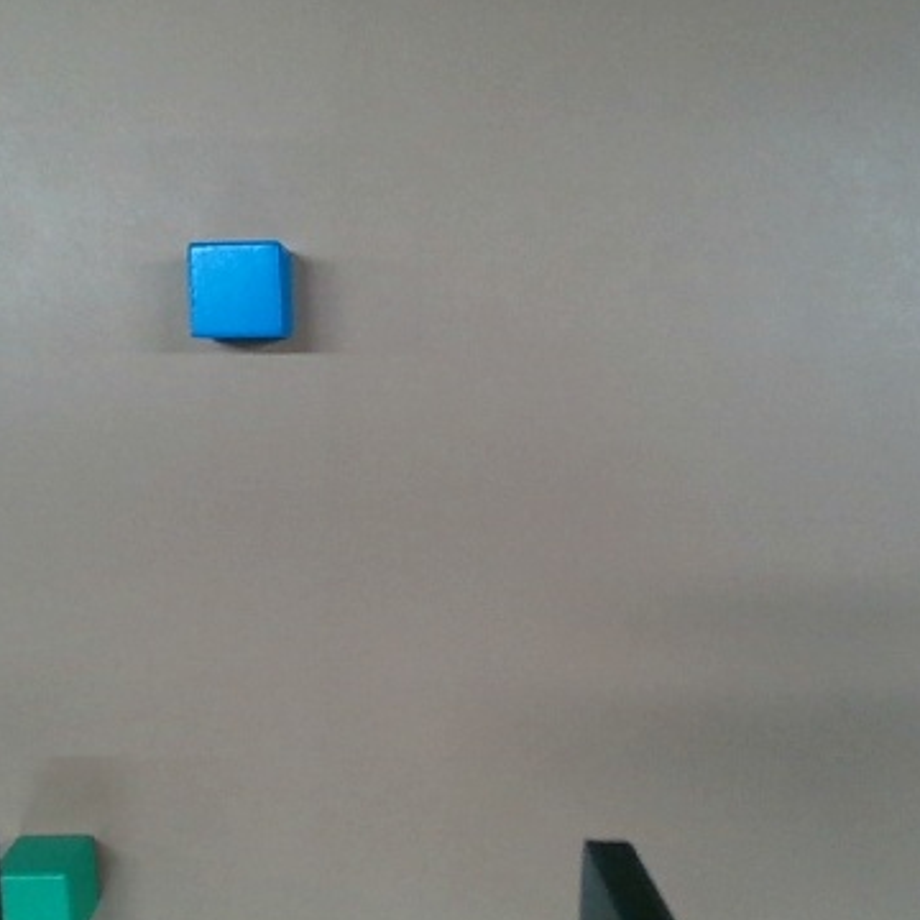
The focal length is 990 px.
### How much should the claw move across and up or down to aim at the blue block at 238,277?
a) 5 cm left, 14 cm down
b) 5 cm left, 14 cm up
c) 5 cm right, 14 cm down
d) 5 cm right, 14 cm up
b

### Along the gripper's pointing direction, how far is the fingertip plane from the blue block at 238,277?
a) 15 cm
b) 37 cm
c) 10 cm
d) 24 cm
b

